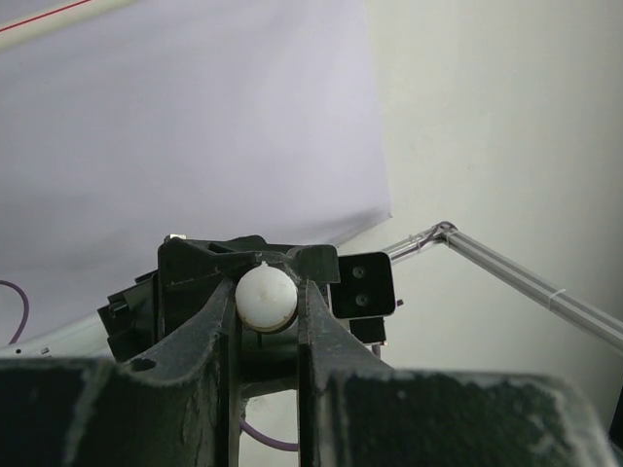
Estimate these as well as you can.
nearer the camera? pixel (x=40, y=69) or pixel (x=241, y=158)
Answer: Pixel (x=40, y=69)
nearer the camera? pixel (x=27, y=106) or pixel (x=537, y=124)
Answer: Pixel (x=27, y=106)
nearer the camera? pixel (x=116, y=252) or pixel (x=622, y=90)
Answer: Pixel (x=116, y=252)
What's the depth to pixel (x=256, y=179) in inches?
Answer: 33.2 inches
